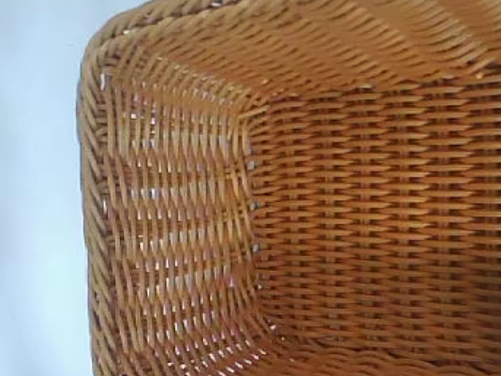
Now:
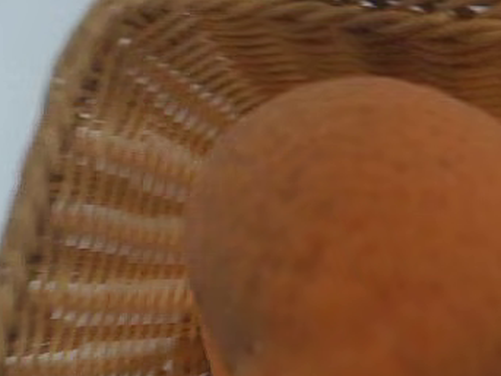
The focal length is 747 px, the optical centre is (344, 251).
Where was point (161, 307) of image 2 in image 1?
[212, 246]
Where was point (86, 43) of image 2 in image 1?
[90, 89]
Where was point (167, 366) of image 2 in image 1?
[231, 284]
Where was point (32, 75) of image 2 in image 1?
hidden
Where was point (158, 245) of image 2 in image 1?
[193, 201]
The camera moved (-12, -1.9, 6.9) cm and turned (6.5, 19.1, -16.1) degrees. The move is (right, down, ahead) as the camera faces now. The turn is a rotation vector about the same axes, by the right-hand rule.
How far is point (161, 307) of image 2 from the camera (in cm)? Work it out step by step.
Same point in image 1: (212, 246)
Lens distortion: small
Corrected for the turn = (212, 246) rotated by (-6.5, -19.1, 16.1) degrees = (-75, 256)
Shift in x = -75 - 161 = -236 px
Pixels from centre = -75 - 344 = -419 px
Depth = (focal length · move right - pixels from centre · move ahead) / shift = (747 · (-12) - (-419) · 6.9) / (-236) = (-8964 - (-2891.1)) / (-236) = -6072.9 / (-236) = 25.7 cm
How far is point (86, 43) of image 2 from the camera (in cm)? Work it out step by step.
Same point in image 1: (90, 89)
Lens distortion: small
Corrected for the turn = (90, 89) rotated by (-6.5, -19.1, 16.1) degrees = (-164, 43)
Shift in x = -164 - 86 = -250 px
Pixels from centre = -164 - 344 = -508 px
Depth = (focal length · move right - pixels from centre · move ahead) / shift = (747 · (-12) - (-508) · 6.9) / (-250) = (-8964 - (-3505.2)) / (-250) = -5458.8 / (-250) = 21.8 cm
